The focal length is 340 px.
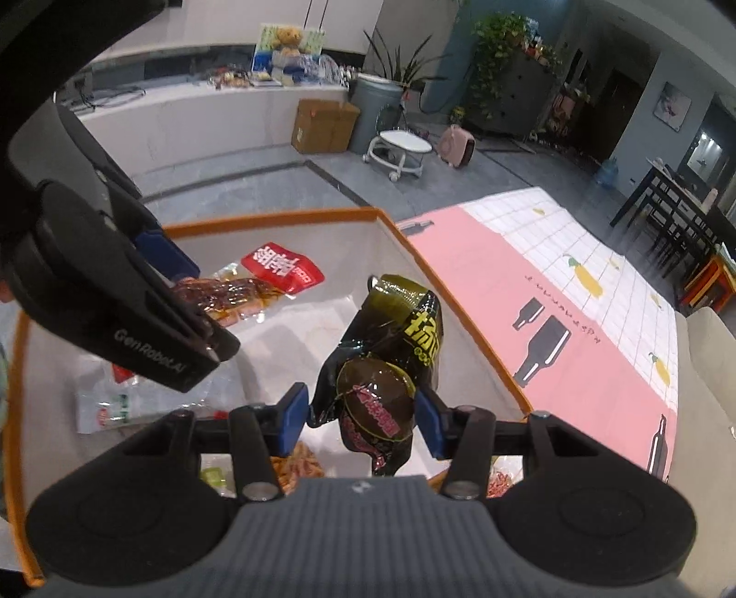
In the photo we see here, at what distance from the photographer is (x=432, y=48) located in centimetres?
188.4

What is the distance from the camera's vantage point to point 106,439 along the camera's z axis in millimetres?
201

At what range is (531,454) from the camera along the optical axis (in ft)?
0.229

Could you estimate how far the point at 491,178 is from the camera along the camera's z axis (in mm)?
2012

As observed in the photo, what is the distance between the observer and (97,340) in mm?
72

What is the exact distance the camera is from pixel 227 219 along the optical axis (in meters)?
0.227

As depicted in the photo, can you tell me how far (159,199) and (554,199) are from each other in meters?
2.562

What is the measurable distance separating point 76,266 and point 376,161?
176.2 cm

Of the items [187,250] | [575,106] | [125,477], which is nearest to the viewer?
[125,477]

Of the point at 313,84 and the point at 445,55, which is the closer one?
the point at 313,84

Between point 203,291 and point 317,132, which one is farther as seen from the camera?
point 317,132

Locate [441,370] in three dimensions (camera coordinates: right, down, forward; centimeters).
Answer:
(6.1, 4.5, 24.8)

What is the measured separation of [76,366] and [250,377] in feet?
0.554

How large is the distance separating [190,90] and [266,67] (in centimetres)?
43.3

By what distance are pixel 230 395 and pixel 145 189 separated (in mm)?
1212

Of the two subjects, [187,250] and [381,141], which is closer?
[187,250]

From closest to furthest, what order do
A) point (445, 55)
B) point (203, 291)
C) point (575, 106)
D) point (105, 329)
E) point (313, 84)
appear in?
point (105, 329) < point (203, 291) < point (313, 84) < point (445, 55) < point (575, 106)

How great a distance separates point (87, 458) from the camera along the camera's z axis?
0.185m

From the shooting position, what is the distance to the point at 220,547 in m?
0.040

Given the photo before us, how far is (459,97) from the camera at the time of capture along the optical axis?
2479 mm

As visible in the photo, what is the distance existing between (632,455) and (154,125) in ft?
5.490

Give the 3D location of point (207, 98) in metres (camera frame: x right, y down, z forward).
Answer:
(-0.627, -0.867, 1.116)

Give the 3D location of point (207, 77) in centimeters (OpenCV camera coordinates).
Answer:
(-72.0, -109.8, 122.9)
